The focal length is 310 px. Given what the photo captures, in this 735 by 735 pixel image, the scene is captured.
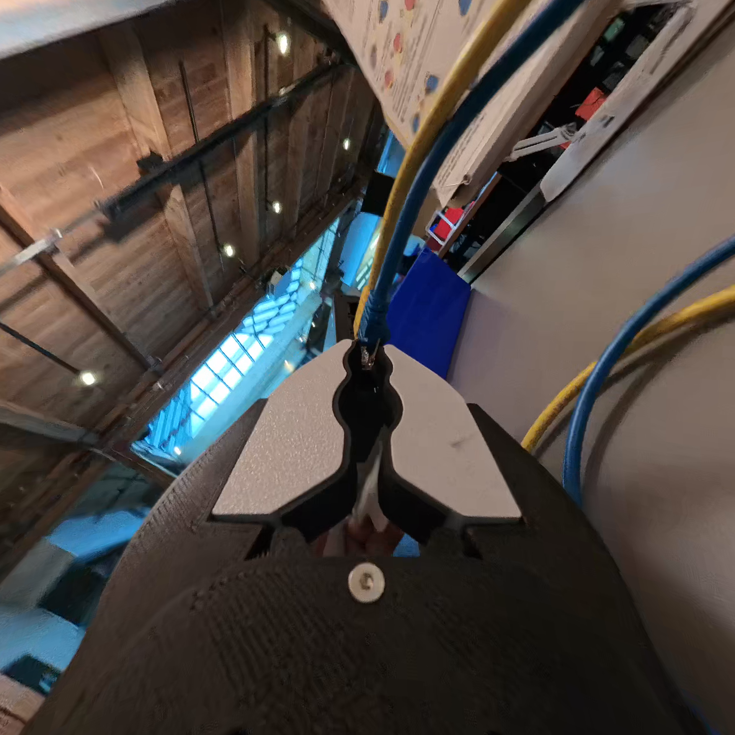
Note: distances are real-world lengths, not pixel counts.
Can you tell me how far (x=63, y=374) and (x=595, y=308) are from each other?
16.121 ft

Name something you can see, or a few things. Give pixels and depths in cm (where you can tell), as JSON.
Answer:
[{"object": "blue bin", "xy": [425, 310], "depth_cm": 40.9}, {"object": "printed cardboard box", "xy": [410, 60], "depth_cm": 40.0}, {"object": "yellow ethernet cord", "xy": [414, 159]}, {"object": "table", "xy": [636, 258], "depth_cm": 17.8}, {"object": "blue ethernet cord", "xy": [397, 246]}]

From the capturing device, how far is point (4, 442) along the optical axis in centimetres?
330.6

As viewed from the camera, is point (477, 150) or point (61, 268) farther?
point (61, 268)

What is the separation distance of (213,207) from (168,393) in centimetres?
291.1

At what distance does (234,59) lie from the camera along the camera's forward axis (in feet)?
9.991

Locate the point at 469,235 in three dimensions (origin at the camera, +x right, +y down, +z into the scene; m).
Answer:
(0.635, -0.817, 1.911)

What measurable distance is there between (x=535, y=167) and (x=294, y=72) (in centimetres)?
501.8

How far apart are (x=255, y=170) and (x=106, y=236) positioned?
1929 millimetres

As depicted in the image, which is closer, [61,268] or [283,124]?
[61,268]

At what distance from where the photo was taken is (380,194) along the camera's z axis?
74.26 inches

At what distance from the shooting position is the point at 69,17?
1.159 metres

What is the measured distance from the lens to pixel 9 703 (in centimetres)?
51.3

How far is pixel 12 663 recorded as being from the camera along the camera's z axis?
3024mm

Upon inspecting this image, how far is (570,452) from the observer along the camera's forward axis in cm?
12.6

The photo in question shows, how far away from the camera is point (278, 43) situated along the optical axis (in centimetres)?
330.8

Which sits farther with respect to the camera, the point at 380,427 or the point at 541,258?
the point at 541,258

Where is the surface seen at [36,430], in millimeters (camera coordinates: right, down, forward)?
(-3482, 662, 3241)
